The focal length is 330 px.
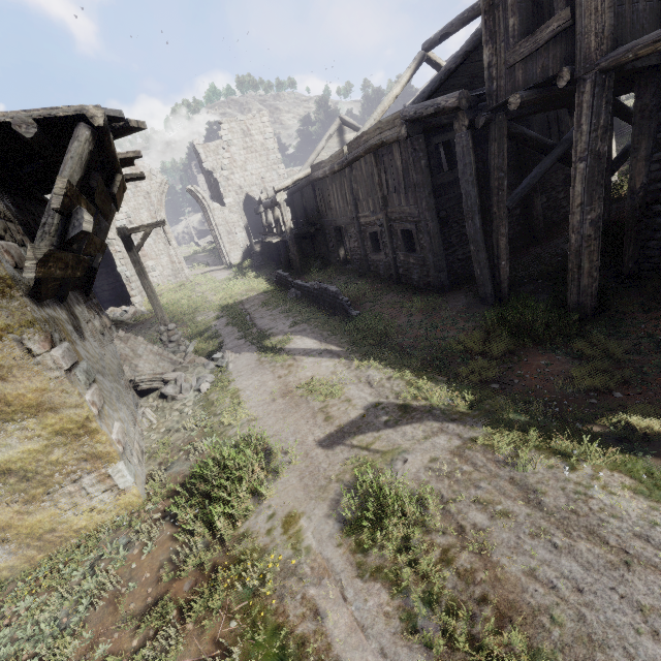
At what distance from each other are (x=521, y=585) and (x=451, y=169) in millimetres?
11353

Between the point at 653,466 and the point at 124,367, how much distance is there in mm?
10926

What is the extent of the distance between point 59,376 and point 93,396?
0.70 m

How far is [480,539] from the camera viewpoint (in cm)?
378

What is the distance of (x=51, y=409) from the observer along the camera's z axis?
16.4ft

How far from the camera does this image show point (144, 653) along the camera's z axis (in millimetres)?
3594

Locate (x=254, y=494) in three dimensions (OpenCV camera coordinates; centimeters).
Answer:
(-121, 262, 529)

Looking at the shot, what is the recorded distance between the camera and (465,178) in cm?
902

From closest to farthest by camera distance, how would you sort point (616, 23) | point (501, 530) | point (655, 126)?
point (501, 530), point (616, 23), point (655, 126)

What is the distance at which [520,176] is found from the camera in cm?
1227

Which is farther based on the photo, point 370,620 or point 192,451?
point 192,451

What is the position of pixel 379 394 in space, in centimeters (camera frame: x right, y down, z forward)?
(102, 132, 686)

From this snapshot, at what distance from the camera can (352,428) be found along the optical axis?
20.1 ft

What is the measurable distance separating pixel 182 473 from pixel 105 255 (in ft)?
81.1

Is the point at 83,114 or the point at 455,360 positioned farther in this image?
the point at 455,360

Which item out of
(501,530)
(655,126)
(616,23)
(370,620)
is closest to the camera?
(370,620)

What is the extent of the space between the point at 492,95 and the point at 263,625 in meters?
11.0

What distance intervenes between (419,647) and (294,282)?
46.1ft

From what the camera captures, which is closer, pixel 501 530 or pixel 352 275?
pixel 501 530

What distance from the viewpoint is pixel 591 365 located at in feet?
19.7

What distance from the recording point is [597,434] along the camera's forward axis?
15.5 ft

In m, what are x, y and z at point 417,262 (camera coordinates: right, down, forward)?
(3.23, -2.51, 12.24)

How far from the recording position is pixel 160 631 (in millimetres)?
3756
